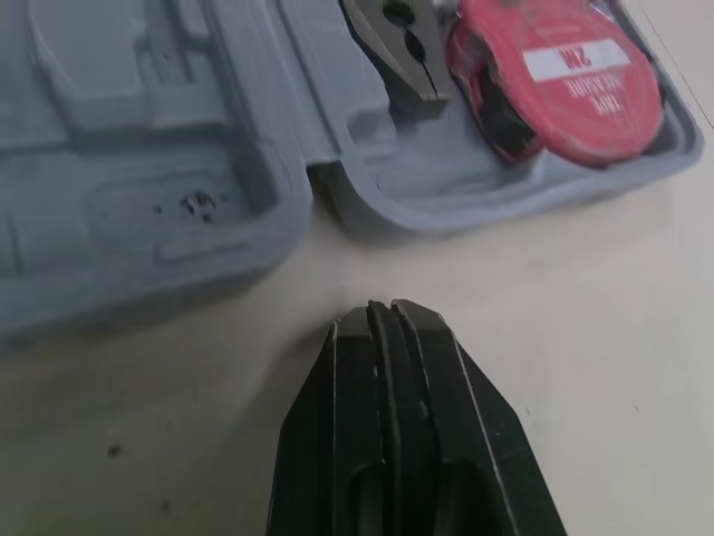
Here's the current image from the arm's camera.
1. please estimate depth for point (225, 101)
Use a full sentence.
Point (225, 101) is at a depth of 96 millimetres.
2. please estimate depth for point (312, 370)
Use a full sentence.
Point (312, 370) is at a depth of 78 millimetres.
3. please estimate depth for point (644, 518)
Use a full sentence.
Point (644, 518) is at a depth of 103 millimetres.
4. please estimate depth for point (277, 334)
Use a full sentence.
Point (277, 334) is at a depth of 92 millimetres.
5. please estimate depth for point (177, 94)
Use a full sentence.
Point (177, 94) is at a depth of 93 millimetres.
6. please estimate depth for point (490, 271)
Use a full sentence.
Point (490, 271) is at a depth of 114 millimetres.
